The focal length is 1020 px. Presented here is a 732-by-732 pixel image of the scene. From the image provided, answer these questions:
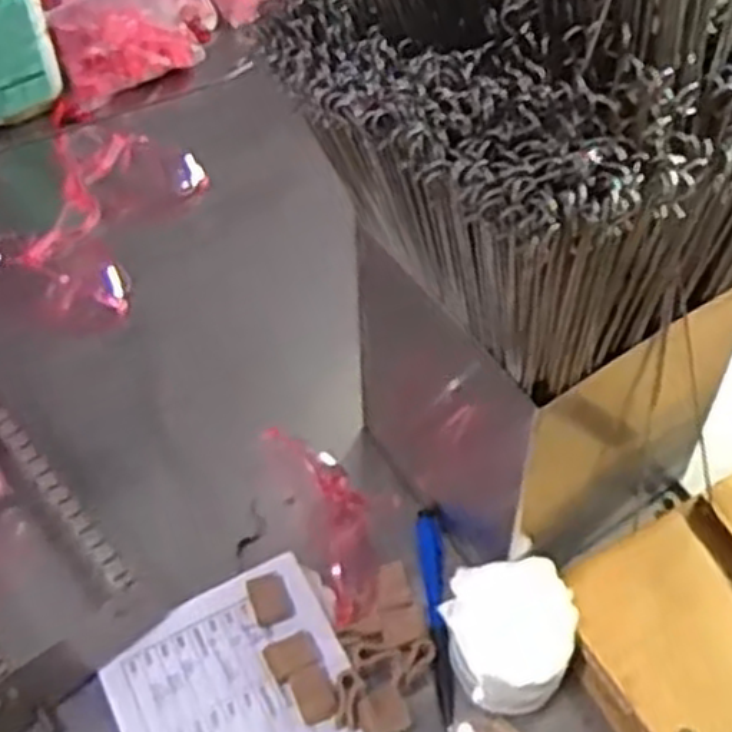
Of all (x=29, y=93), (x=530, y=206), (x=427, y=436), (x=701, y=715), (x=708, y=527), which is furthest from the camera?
(x=29, y=93)

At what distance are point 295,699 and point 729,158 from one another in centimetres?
36.9

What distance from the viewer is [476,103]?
1.285ft

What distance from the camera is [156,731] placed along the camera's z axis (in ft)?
1.91

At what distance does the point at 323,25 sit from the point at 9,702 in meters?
0.39

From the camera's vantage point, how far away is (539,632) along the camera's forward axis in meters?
0.56

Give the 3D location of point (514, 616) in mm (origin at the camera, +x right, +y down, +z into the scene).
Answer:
(79, 131, 564)

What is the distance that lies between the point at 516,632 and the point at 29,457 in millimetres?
302

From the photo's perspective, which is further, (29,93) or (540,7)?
(29,93)

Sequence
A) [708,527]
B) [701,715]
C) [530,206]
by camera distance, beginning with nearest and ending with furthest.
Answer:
[530,206]
[701,715]
[708,527]

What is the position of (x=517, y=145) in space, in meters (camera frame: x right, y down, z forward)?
(0.059, -0.085, 0.385)

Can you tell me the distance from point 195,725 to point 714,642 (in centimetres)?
28.6

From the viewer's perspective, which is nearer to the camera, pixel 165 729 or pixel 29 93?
pixel 165 729

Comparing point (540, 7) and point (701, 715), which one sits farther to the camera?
point (701, 715)

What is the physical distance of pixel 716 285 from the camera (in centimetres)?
49.7

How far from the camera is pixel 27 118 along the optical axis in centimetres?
88.2

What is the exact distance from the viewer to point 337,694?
0.58 metres

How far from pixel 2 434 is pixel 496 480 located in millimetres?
314

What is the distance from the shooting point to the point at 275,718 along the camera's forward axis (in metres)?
0.58

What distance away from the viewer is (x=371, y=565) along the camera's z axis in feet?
2.11

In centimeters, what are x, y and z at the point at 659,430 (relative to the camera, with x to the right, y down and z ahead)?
(18.2, 3.8, 64.2)

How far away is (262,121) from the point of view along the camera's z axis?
0.90 meters
